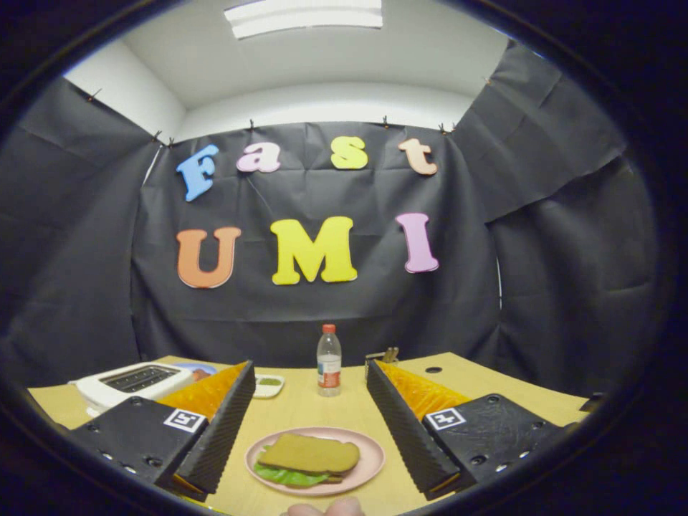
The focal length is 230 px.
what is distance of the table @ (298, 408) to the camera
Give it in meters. 0.431
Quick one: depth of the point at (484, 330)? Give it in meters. 0.934
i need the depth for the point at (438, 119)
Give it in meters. 1.249
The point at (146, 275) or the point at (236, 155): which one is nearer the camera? point at (146, 275)
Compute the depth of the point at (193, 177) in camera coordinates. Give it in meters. 0.956
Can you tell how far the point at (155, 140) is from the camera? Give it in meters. 0.826
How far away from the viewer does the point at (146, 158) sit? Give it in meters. 0.789
